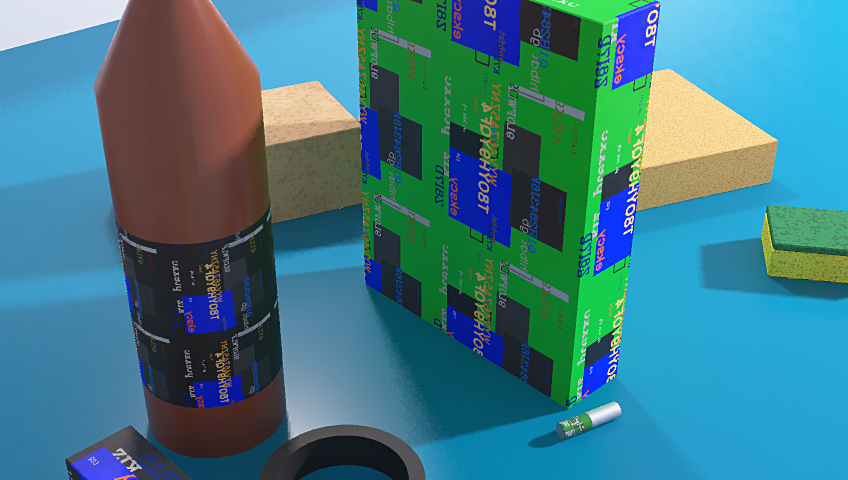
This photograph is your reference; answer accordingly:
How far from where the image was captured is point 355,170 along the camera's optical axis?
3.074ft

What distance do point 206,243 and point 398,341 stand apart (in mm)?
218

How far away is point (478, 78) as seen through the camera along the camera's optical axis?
0.675 meters

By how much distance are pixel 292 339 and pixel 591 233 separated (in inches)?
9.57

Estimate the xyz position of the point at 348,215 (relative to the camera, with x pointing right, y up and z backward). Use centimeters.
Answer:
(-6.3, 2.1, -93.9)

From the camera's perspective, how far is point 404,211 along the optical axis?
780mm

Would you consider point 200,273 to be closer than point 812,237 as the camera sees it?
Yes

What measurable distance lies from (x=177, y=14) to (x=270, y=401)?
25.1cm

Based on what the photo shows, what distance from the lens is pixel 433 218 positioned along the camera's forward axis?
2.489 ft

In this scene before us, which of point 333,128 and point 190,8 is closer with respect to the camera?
point 190,8

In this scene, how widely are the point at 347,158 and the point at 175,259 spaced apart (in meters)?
0.334

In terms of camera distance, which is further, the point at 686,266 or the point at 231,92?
the point at 686,266

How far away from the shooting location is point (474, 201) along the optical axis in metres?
0.720

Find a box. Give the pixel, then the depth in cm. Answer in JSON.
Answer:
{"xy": [507, 173], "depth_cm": 68.7}

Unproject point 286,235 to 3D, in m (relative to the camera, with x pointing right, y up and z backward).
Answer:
(-0.112, 0.004, -0.912)

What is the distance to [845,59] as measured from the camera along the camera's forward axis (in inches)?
48.49

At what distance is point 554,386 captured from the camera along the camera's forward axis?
729 millimetres

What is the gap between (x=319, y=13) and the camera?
1349 millimetres
